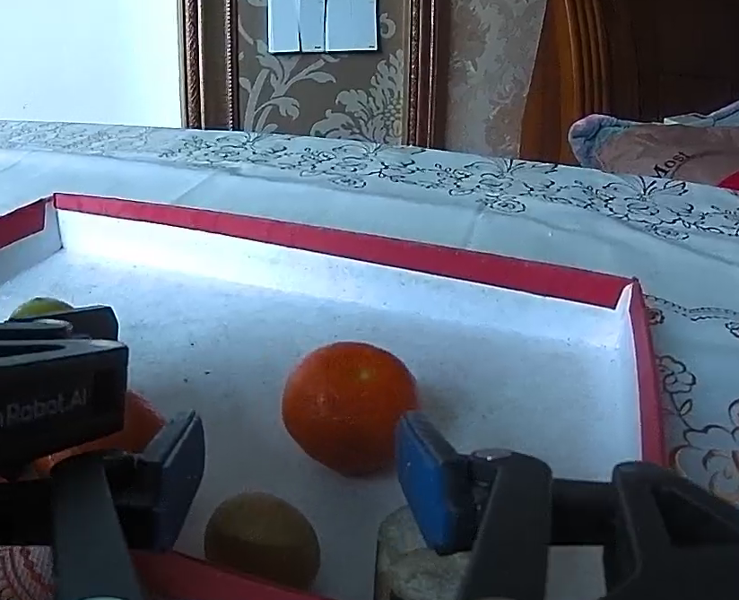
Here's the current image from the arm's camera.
Is the spot at 521,100 or the spot at 294,294 the nearer one? -> The spot at 294,294
Measured from the camera, is the spot at 576,23 farther than the spot at 496,249? -> Yes
How far does the spot at 656,450 lie from the point of view of this shot? -> 17.9 cm
How far away does the spot at 626,443 sit from the point where this was shot? -> 22.4 cm
I want to know how far the spot at 144,334 is from the camera. -> 28.8 cm
